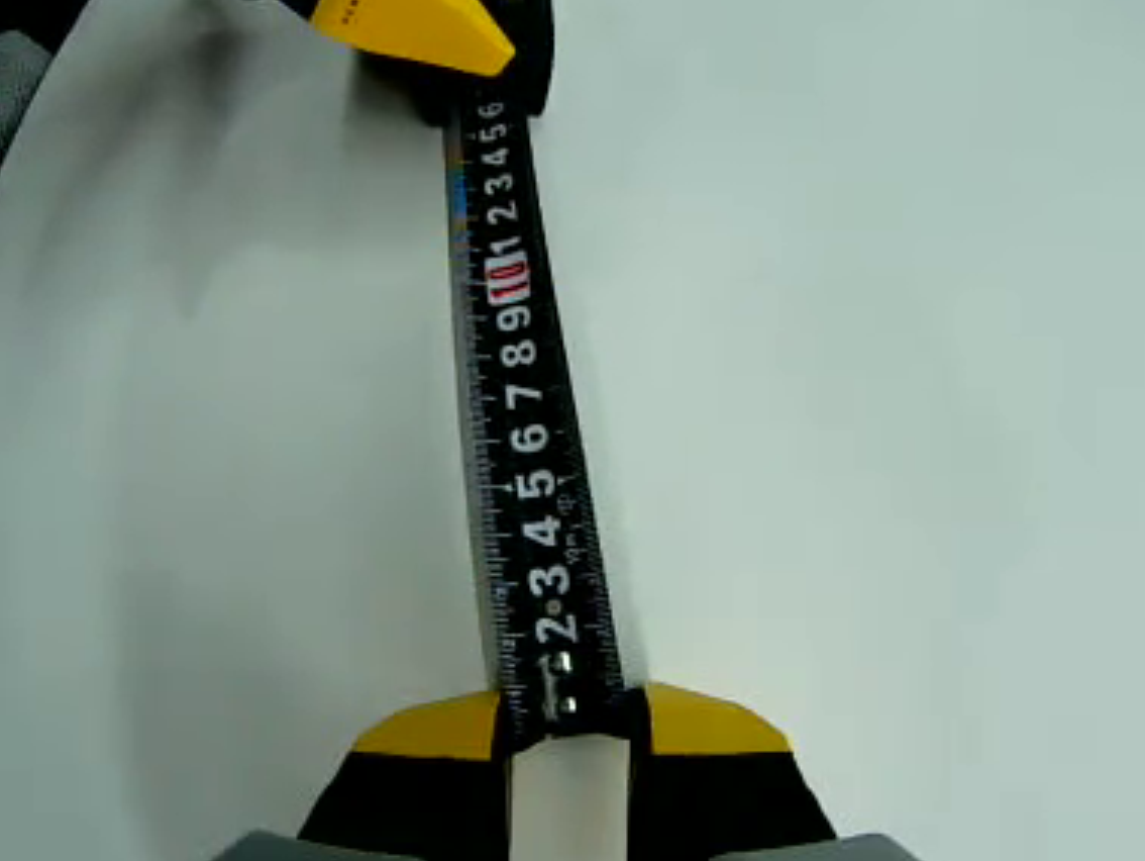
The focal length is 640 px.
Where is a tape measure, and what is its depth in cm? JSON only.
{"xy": [534, 516], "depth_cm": 11.9}
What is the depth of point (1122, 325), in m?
0.158
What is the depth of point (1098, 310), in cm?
15.9
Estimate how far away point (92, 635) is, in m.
0.123
